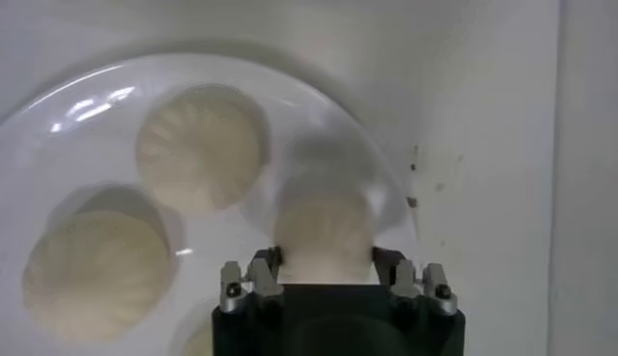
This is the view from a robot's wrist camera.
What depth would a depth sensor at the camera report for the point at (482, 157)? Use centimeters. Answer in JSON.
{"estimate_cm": 28.5}
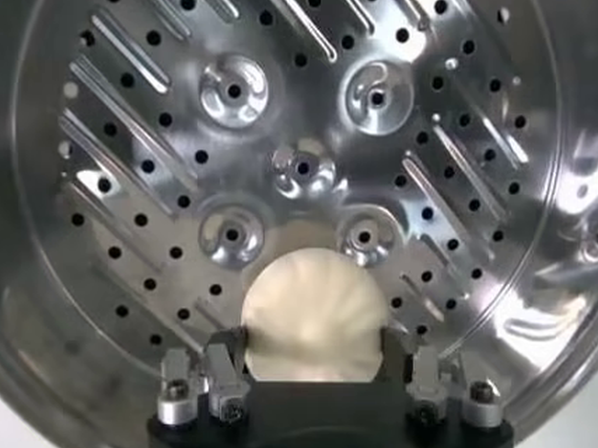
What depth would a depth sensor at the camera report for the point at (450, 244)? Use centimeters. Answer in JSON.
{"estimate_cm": 26.7}
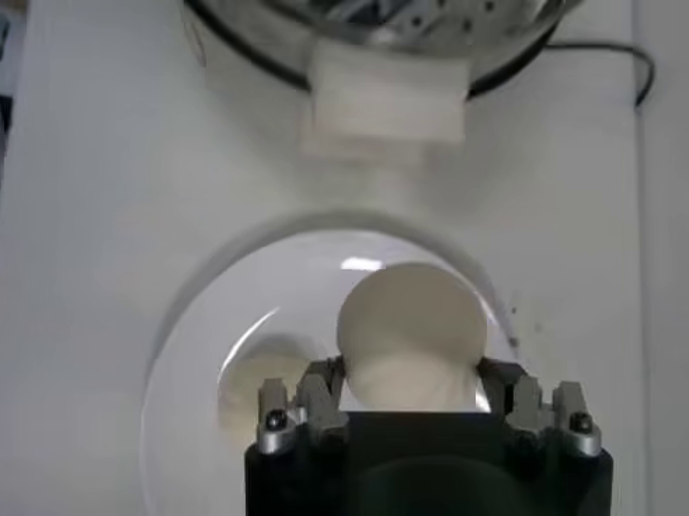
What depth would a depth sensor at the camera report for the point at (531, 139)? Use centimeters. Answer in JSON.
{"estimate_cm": 45.4}
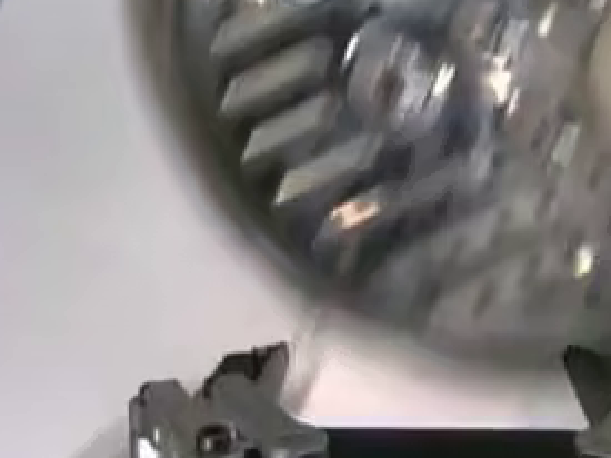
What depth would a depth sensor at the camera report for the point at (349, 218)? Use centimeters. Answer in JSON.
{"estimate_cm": 31.5}
